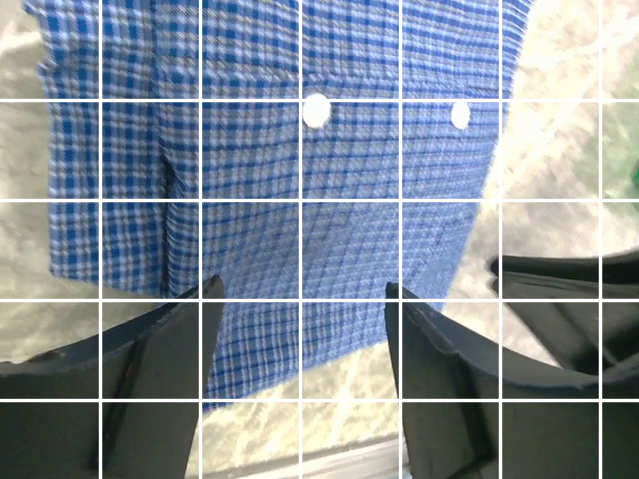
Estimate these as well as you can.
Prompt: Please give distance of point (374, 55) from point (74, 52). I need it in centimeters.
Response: Approx. 10.8 centimetres

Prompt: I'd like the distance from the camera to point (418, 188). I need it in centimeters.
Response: Approx. 20.4 centimetres

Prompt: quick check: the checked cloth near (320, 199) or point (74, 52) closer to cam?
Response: Point (74, 52)

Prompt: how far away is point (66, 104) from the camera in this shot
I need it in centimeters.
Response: Approx. 12.7 centimetres

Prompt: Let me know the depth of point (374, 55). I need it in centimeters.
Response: Approx. 15.8 centimetres

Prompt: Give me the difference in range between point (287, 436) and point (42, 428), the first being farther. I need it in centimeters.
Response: Approx. 24.2 centimetres

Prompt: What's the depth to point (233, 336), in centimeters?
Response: Approx. 20.3 centimetres

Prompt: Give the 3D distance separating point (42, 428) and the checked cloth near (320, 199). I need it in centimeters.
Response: Approx. 13.5 centimetres

